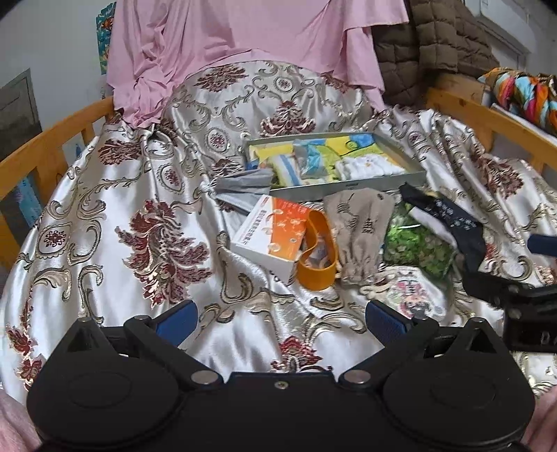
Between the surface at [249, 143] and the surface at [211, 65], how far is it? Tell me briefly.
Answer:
Roughly 438 mm in a straight line.
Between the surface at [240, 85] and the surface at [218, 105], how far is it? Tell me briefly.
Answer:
Roughly 105 mm in a straight line.
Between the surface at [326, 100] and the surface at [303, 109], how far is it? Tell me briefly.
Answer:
Roughly 82 mm in a straight line.
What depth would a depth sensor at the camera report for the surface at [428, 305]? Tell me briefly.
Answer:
Close to 274 mm.
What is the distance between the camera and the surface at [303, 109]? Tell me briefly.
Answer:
Somewhere near 667 mm.
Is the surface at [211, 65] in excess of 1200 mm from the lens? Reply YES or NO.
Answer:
NO
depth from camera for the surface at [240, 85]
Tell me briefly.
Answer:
It's 657 mm away.
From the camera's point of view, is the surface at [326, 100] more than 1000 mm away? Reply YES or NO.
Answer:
NO
